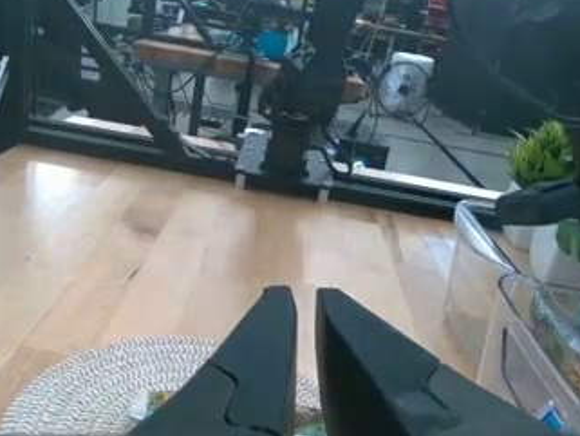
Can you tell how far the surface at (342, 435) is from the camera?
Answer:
9.1 centimeters.
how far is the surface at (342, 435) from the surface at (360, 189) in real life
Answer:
69.7 centimeters.
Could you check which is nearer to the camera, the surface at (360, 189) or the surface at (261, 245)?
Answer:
The surface at (261, 245).
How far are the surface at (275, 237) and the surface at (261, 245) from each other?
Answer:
3.1 centimeters.
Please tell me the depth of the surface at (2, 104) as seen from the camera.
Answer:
72.3 centimeters.
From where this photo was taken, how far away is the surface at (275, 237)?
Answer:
62.3 centimeters.
